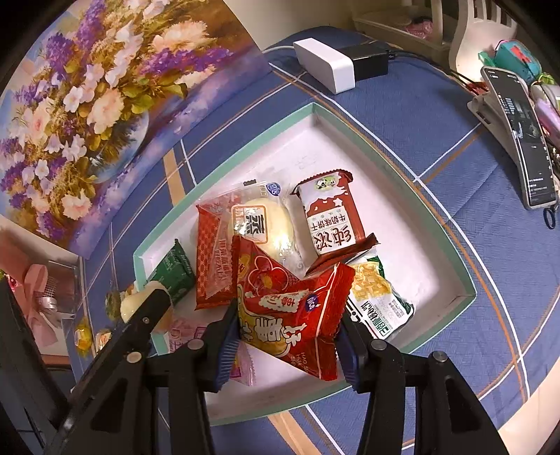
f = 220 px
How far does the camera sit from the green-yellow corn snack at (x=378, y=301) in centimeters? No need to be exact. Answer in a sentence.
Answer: Seen from the camera, the green-yellow corn snack at (x=378, y=301) lies at a depth of 13 centimetres.
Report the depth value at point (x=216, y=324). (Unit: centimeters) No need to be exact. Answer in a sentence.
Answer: From the look of it, point (x=216, y=324) is 9 centimetres from the camera.
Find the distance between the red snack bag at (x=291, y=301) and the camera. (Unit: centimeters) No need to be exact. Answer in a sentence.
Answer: Looking through the camera, the red snack bag at (x=291, y=301) is about 10 centimetres away.
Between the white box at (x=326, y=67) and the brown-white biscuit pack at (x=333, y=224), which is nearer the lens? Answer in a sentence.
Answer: Comparing the brown-white biscuit pack at (x=333, y=224) with the white box at (x=326, y=67), the nearer to the camera is the brown-white biscuit pack.
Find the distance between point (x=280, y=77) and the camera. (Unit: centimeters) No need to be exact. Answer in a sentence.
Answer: Seen from the camera, point (x=280, y=77) lies at a depth of 26 centimetres.
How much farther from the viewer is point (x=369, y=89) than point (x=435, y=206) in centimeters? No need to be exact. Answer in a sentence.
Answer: The depth gap between point (x=435, y=206) and the farther point (x=369, y=89) is 5 centimetres.
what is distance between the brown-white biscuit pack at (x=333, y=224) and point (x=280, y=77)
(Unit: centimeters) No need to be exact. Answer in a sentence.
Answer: The straight-line distance between the brown-white biscuit pack at (x=333, y=224) and point (x=280, y=77) is 27 centimetres.
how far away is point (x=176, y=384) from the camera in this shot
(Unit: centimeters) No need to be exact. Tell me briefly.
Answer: Point (x=176, y=384) lies at roughly 5 centimetres from the camera.
